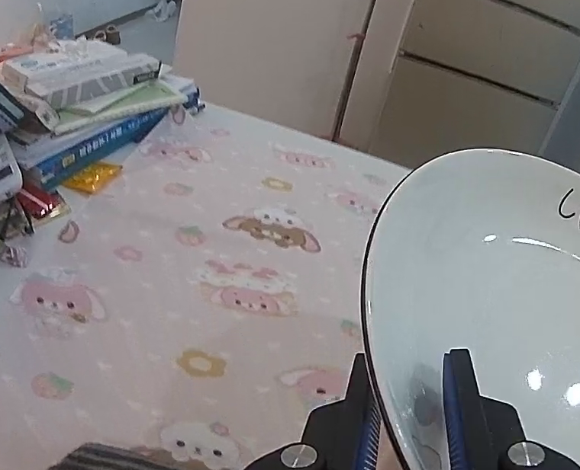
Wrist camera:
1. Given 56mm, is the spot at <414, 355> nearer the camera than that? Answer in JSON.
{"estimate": false}
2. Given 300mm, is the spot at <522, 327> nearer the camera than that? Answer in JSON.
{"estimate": true}
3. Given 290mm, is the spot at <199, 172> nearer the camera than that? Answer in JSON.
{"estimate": false}
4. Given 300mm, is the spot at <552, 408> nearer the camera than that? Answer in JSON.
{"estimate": true}
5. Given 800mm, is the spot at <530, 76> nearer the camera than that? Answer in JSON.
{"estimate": false}
